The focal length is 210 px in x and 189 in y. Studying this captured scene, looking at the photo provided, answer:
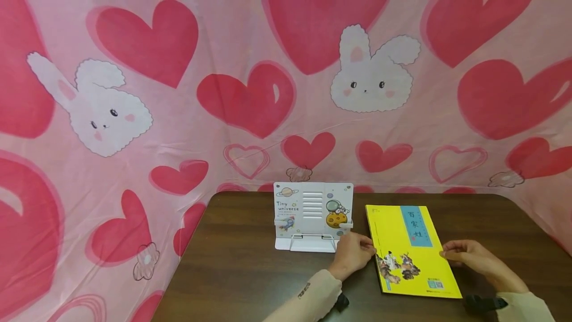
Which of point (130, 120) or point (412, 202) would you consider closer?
point (130, 120)

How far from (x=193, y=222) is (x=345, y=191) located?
498mm

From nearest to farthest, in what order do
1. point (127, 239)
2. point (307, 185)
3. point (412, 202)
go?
point (127, 239), point (307, 185), point (412, 202)

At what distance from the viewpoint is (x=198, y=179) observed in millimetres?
626

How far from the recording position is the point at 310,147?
0.61 meters

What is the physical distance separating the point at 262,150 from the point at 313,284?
398 mm

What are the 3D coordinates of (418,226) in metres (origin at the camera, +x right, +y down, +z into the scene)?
(0.354, 0.199, 0.557)

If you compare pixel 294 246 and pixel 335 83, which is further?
pixel 294 246

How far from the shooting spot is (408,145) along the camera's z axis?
1.880 feet

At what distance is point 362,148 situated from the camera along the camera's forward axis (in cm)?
60.0

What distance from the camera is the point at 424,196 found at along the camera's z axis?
704 mm

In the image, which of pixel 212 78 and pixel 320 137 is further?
pixel 320 137

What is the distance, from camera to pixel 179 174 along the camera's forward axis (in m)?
0.58

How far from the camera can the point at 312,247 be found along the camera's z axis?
1.882ft

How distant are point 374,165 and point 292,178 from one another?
0.864 ft

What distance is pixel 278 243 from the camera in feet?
1.94

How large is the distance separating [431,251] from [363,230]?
19.5 centimetres

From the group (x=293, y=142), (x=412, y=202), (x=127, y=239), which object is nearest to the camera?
(x=127, y=239)

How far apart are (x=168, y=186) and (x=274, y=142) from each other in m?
0.32

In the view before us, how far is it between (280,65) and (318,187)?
1.119 ft

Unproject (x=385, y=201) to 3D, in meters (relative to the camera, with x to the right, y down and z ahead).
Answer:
(0.332, 0.156, 0.696)

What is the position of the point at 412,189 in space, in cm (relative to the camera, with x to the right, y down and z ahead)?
(42.5, 11.0, 70.1)

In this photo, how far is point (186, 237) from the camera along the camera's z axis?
64.5 cm
